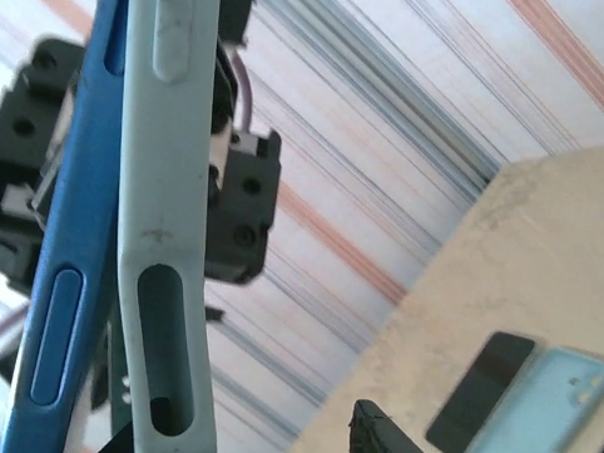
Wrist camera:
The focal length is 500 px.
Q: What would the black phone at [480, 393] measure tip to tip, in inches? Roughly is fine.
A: 6 in
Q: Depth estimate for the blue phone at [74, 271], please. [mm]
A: 99 mm
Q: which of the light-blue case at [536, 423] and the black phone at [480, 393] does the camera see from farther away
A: The black phone
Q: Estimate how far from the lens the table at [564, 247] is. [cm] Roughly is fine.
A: 57 cm
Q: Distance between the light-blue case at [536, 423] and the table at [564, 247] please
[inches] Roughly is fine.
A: 9 in
